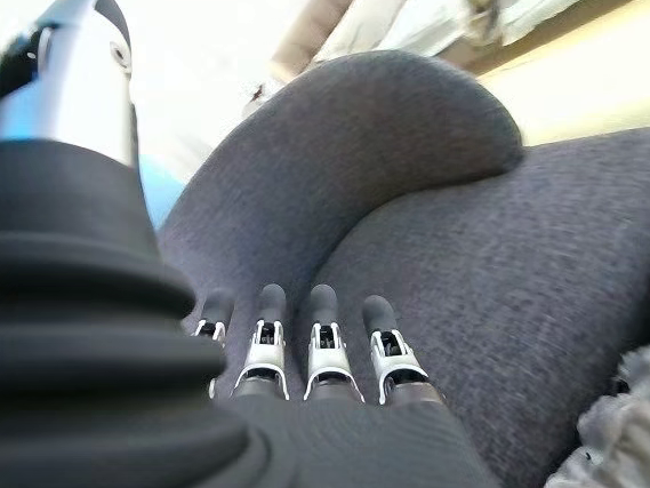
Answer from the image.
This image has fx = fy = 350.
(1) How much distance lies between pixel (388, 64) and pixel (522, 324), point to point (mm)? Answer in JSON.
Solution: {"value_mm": 438}
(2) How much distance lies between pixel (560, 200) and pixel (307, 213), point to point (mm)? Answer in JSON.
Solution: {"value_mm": 492}
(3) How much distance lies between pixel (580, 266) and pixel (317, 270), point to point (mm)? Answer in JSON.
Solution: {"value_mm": 533}
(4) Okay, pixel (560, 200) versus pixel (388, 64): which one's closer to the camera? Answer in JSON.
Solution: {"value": "pixel (560, 200)"}
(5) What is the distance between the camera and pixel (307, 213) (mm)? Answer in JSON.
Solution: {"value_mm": 847}
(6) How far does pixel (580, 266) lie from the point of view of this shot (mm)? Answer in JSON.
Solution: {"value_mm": 423}
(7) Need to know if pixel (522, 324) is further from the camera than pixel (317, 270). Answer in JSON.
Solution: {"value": false}
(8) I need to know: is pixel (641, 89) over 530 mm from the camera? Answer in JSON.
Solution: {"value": true}
